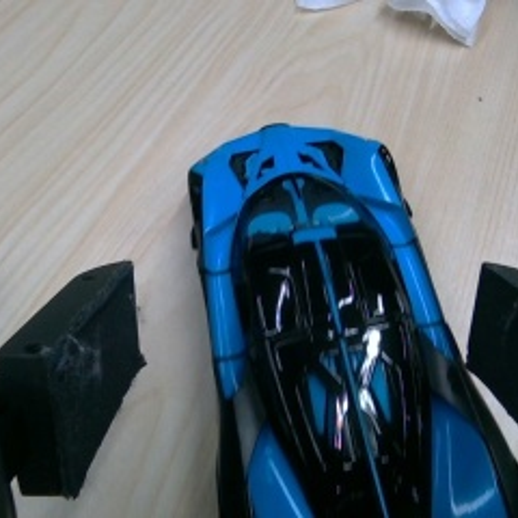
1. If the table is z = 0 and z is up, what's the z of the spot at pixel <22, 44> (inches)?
0.0 inches
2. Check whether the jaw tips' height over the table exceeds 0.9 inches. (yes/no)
yes
